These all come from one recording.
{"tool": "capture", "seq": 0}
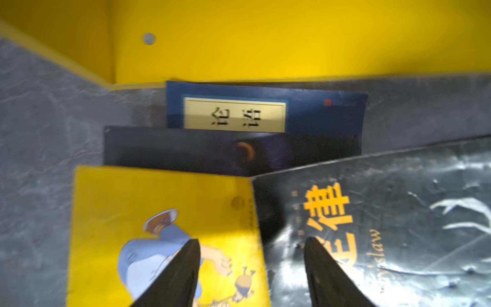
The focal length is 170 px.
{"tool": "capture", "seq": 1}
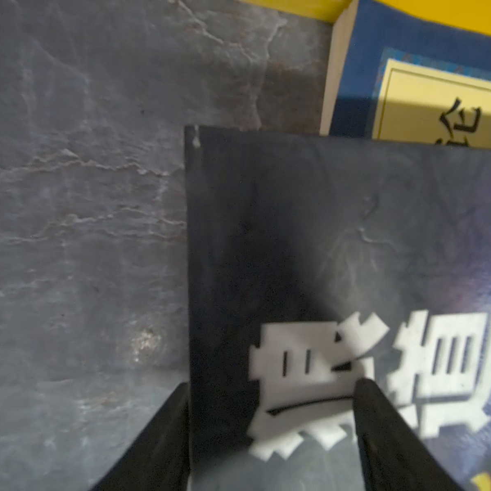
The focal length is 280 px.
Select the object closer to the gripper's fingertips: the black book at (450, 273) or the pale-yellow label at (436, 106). black book
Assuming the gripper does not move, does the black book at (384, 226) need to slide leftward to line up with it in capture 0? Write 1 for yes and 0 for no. 1
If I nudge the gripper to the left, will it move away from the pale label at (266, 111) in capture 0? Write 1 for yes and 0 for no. 1
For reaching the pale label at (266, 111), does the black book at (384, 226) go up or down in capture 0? up
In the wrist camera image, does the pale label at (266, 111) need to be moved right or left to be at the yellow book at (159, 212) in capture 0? left
